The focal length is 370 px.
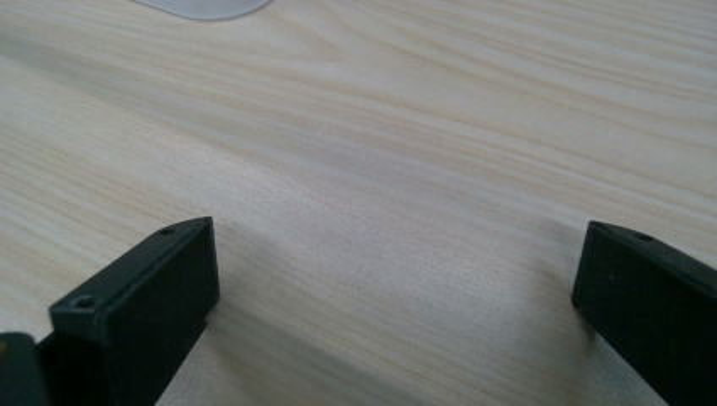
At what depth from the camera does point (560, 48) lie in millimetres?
180

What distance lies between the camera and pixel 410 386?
0.118 meters

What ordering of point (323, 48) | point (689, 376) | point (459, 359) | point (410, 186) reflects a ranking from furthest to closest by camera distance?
point (323, 48) > point (410, 186) > point (459, 359) > point (689, 376)

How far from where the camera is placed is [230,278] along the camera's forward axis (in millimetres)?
135

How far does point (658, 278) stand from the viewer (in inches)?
2.80

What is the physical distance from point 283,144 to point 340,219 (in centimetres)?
4.4

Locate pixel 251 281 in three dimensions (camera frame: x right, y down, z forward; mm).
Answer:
(-39, 29, 134)

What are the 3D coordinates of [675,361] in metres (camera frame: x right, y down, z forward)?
(0.059, 0.030, 0.068)

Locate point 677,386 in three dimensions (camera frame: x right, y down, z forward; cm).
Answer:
(5.9, 3.4, 6.8)

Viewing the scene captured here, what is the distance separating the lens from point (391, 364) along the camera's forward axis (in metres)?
0.121

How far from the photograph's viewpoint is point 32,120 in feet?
0.562

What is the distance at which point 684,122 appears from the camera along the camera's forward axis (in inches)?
6.26

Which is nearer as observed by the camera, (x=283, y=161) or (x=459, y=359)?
(x=459, y=359)

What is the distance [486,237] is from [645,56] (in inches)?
5.07

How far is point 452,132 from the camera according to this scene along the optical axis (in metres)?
0.160

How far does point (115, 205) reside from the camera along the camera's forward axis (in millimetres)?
150

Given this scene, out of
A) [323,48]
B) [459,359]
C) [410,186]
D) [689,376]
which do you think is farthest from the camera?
[323,48]

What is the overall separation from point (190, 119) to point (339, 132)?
69 mm

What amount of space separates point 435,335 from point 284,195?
0.078m

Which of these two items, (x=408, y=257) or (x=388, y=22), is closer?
(x=408, y=257)

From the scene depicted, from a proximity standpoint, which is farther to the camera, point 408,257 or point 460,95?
point 460,95

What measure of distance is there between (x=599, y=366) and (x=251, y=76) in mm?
183

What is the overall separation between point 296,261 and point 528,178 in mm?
98
